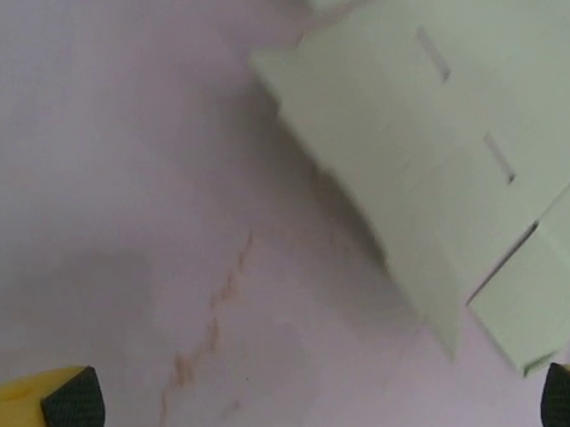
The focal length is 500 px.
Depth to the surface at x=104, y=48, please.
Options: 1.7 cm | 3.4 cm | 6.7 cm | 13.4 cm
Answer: 13.4 cm
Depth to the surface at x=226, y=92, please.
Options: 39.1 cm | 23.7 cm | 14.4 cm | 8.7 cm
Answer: 14.4 cm
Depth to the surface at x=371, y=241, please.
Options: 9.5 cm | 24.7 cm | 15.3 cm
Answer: 15.3 cm
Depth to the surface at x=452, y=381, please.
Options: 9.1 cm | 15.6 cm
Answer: 15.6 cm
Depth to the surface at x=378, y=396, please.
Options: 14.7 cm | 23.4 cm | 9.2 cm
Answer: 14.7 cm
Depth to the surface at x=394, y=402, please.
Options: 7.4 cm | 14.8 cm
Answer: 14.8 cm
